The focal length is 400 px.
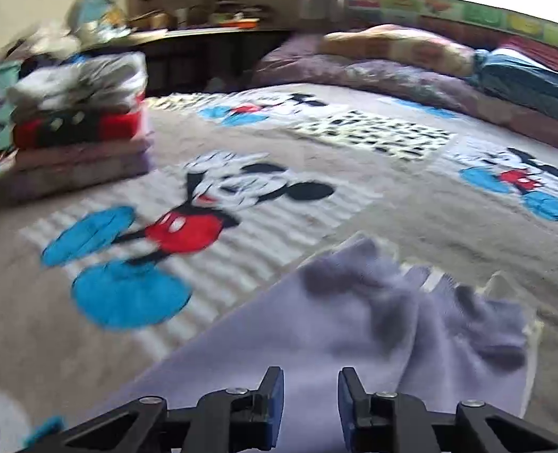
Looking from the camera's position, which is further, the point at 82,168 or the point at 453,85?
the point at 453,85

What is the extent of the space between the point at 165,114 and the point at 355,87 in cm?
63.6

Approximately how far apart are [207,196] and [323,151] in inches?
9.19

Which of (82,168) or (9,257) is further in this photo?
(82,168)

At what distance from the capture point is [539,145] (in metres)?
0.840

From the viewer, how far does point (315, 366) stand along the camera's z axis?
214 millimetres

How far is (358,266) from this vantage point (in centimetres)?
28.3

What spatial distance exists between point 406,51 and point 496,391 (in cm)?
125.8

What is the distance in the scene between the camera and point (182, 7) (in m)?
1.942

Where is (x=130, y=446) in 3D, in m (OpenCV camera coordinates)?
(-0.029, 0.040, 0.062)

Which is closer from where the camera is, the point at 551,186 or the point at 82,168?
the point at 82,168

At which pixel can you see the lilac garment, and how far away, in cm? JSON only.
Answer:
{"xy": [341, 328], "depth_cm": 24.0}

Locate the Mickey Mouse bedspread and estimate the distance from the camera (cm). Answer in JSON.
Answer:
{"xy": [262, 222], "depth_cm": 40.1}

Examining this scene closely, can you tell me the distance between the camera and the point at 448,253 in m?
0.359

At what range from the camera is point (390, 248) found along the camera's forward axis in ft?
1.204

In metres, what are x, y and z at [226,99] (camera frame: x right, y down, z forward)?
(-0.144, -0.346, 1.034)

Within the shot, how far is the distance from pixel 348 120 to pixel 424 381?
0.724 m

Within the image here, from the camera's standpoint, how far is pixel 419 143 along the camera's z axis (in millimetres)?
703

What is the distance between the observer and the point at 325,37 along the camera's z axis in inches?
55.67
